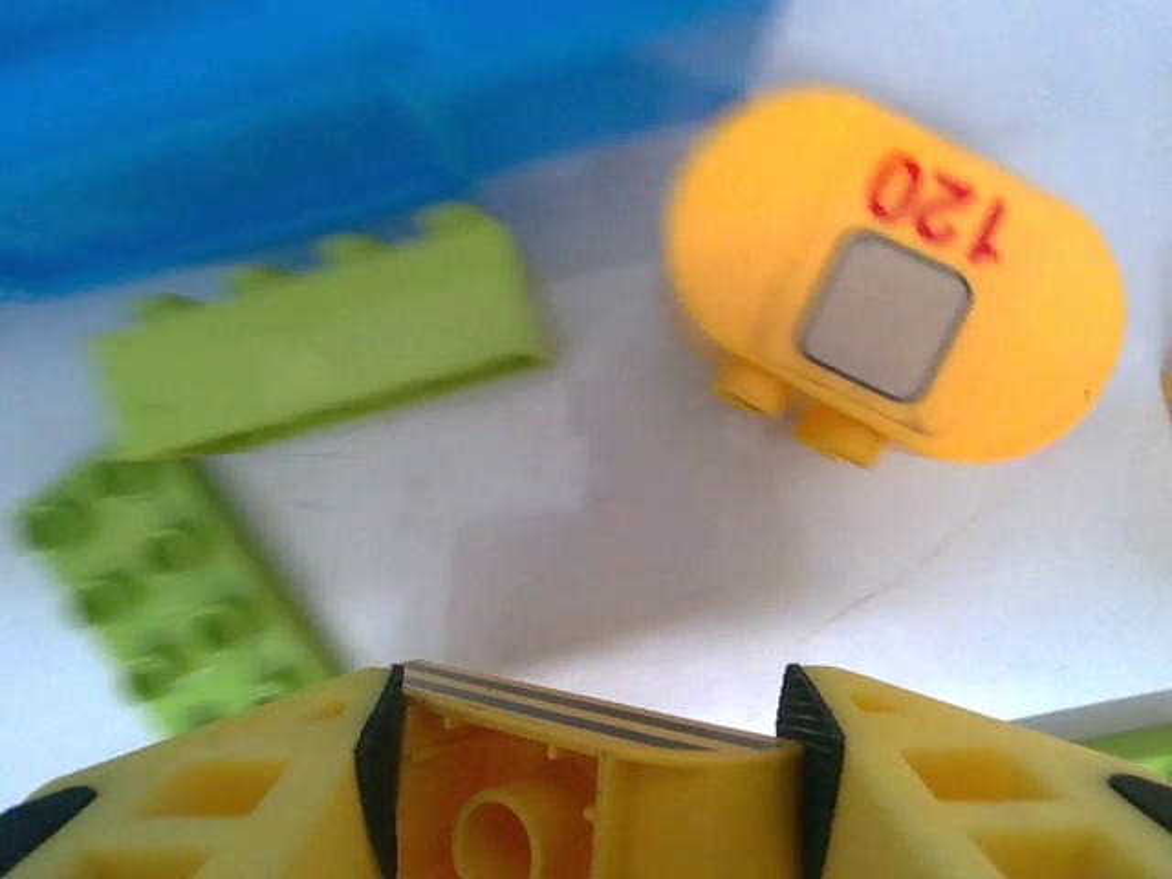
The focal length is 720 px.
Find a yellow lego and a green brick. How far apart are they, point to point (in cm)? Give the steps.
Yellow lego: pixel (876, 279), depth ≈ 9.7 cm
Green brick: pixel (156, 566), depth ≈ 13.0 cm
Difference in the image plane ≈ 12.6 cm
Depth difference = 13.0 − 9.7 = 3.3 cm
Total distance = √(difference in the image plane² + depth difference²) = √(12.6² + 3.3²) = 13.0 cm
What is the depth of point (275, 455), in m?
0.136
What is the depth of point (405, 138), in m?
0.097
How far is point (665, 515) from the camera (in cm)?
13.1
